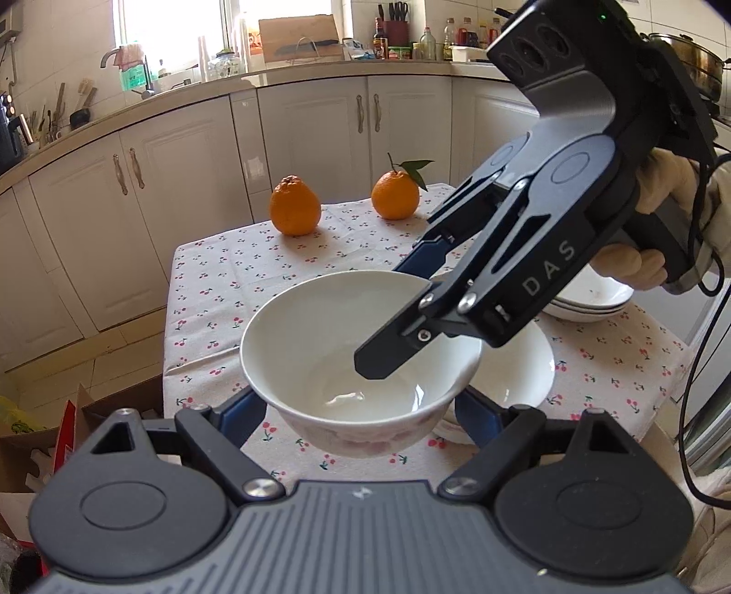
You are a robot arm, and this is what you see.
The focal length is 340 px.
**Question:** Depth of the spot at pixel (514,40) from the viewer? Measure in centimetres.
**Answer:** Approximately 10.6 centimetres

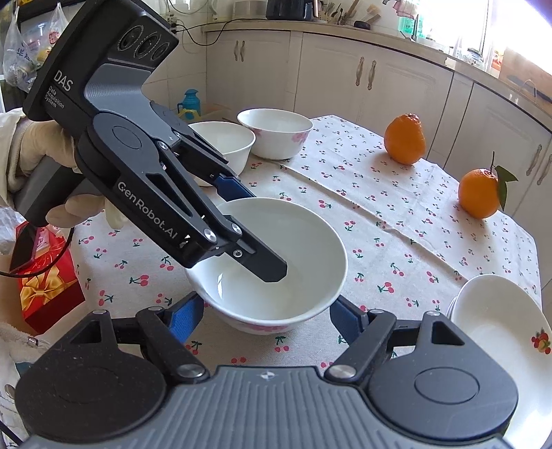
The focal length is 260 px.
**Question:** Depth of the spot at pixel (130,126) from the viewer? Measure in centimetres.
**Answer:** Approximately 11.0 centimetres

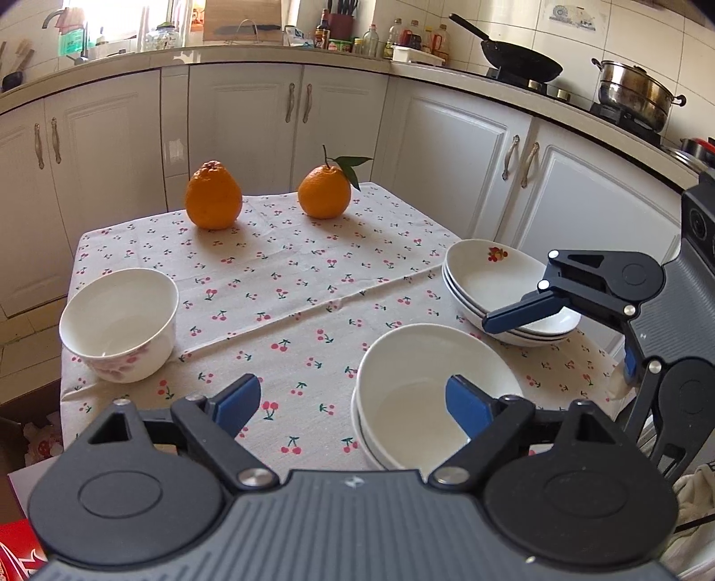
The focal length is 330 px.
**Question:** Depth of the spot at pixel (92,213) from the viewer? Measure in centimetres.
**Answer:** Approximately 77.3 centimetres

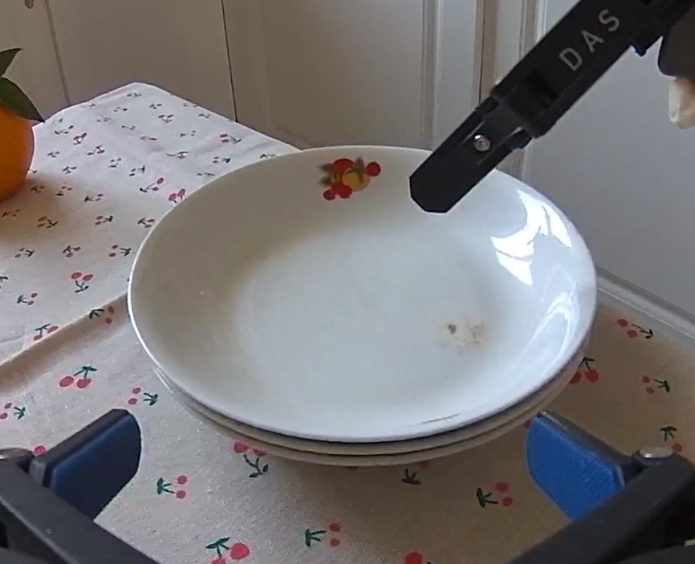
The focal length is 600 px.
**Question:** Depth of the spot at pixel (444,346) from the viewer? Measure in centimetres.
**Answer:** Approximately 23.9 centimetres

